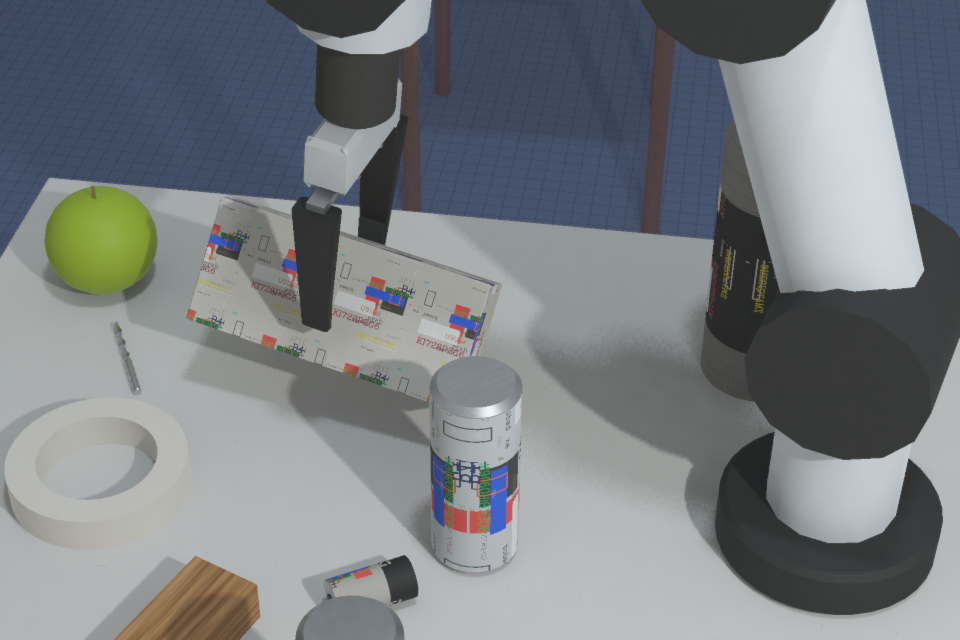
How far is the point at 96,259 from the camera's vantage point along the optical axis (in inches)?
48.19

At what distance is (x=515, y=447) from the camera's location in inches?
39.66

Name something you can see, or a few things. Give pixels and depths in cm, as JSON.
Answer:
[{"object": "can", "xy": [475, 463], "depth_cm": 99.7}]

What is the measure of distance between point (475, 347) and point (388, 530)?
0.425 feet

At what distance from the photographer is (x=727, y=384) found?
118.4cm

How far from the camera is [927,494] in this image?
106.6cm

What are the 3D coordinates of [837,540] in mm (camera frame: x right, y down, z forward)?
(211, 130, 1032)

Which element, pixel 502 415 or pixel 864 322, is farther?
pixel 502 415

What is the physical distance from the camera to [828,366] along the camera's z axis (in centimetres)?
93.5

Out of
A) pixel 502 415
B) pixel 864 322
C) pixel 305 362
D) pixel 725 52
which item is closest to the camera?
pixel 725 52

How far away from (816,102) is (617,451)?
13.61 inches

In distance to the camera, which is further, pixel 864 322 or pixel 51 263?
pixel 51 263

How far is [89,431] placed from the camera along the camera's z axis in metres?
1.137

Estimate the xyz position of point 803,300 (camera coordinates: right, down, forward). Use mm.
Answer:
(172, -10, 928)

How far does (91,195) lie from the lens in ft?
4.067

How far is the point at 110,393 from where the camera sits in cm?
118.6

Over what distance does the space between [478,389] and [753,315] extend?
0.238 meters

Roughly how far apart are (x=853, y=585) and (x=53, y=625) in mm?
467
